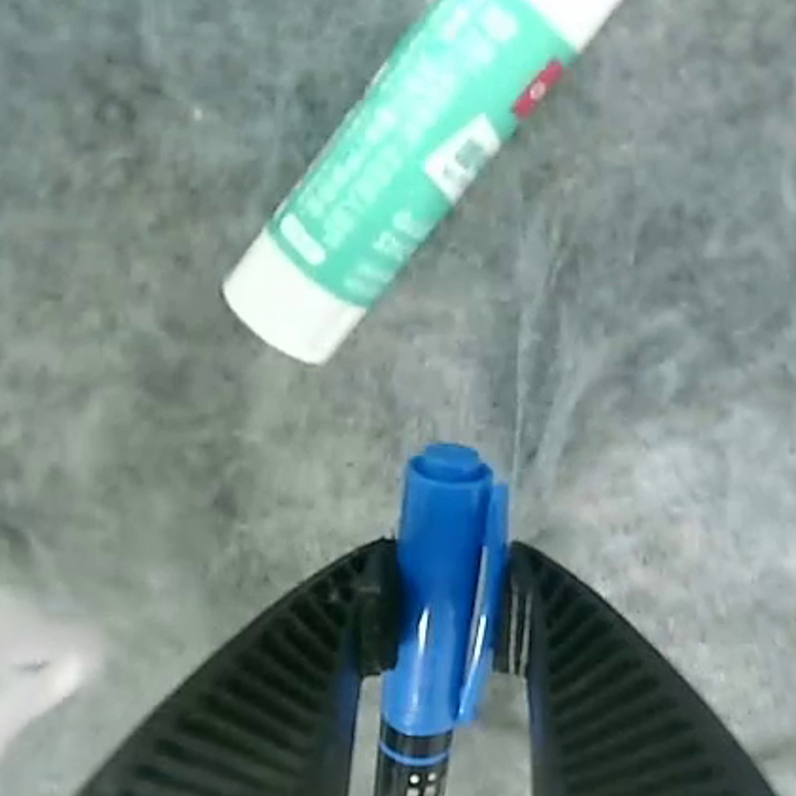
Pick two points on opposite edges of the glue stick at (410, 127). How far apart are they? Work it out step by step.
Physical size: about 1.8 cm
Opposite edges: (367, 92), (473, 178)
Apparent size = sqrt((473 - 367)^2 + (178 - 92)^2) = 136 px
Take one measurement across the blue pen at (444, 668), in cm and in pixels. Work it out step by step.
Physical size: about 1.4 cm
Opposite edges: (398, 664), (488, 673)
Apparent size = sqrt((488 - 398)^2 + (673 - 664)^2) = 90 px
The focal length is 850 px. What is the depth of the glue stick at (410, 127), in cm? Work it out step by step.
Depth = focal length * physical size / apparent size = 850 * 1.8 / 136 = 11.2 cm
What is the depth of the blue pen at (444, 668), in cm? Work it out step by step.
Depth = focal length * physical size / apparent size = 850 * 1.4 / 90 = 13.2 cm
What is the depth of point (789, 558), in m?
0.16
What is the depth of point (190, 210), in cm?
13.9
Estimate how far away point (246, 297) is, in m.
0.12
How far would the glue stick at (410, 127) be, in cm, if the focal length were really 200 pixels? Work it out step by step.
Depth = focal length * physical size / apparent size = 200 * 1.8 / 136 = 2.6 cm
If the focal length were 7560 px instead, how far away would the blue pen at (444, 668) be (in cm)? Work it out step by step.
Depth = focal length * physical size / apparent size = 7560 * 1.4 / 90 = 117.6 cm
